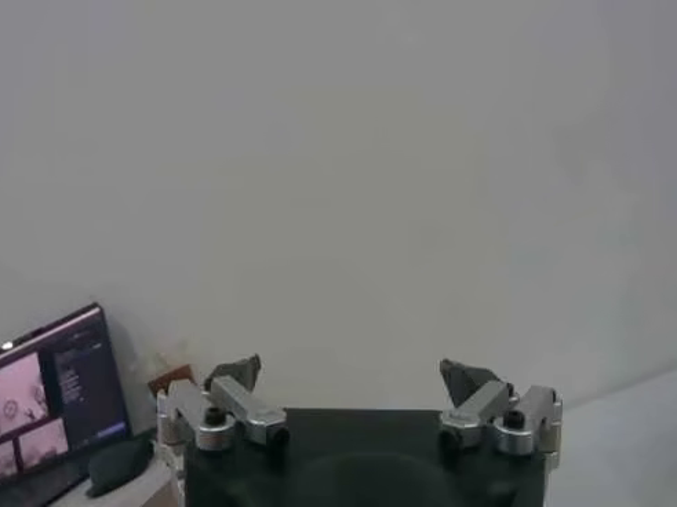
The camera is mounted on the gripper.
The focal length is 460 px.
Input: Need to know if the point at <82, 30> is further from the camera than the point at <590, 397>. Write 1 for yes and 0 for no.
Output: 1
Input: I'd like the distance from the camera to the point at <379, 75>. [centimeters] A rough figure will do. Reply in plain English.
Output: That's 69 cm.
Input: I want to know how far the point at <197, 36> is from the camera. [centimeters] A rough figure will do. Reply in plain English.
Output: 74 cm from the camera.
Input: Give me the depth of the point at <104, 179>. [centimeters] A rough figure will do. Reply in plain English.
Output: Roughly 79 cm from the viewpoint.
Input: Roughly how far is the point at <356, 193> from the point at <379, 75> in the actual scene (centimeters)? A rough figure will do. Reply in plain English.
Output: Roughly 18 cm in a straight line.
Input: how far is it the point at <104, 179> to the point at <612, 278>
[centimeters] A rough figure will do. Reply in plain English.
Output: About 84 cm, straight-line.
